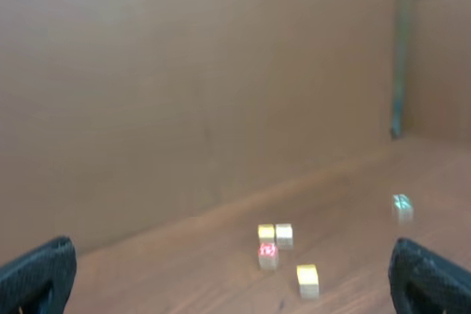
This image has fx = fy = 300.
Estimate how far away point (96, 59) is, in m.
0.59
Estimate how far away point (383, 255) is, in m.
0.52
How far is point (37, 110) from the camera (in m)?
0.57
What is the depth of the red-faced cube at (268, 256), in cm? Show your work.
Actual size ~ 4.4 cm
Endpoints: (268, 243), (268, 268)
Size in pixels = 268 - 243 = 25 px
Depth = focal length * actual size / size in pixels = 300 * 4.4 / 25 = 52.8 cm
